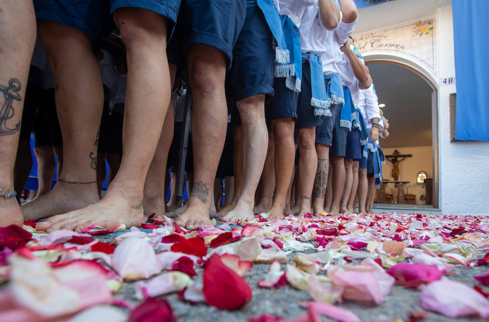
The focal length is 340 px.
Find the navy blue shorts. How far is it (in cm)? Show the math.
Location: (253, 59)
Edges: (249, 96), (257, 6)
Size in pixels = √((257 - 249)² + (96 - 6)²) = 90 px
Real size ≈ 34.3 cm
Distance from the camera = focal length · real size / size in pixels = 340 · 34.3 / 90 = 129.6 cm
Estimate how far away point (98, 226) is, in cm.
74.5
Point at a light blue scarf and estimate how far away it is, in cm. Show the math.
Location: (295, 56)
Edges: (288, 16), (293, 90)
Size in pixels = √((293 - 288)² + (90 - 16)²) = 74 px
Real size ≈ 32.1 cm
Distance from the camera = focal length · real size / size in pixels = 340 · 32.1 / 74 = 147.5 cm
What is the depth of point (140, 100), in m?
0.88
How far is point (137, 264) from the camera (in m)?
0.52
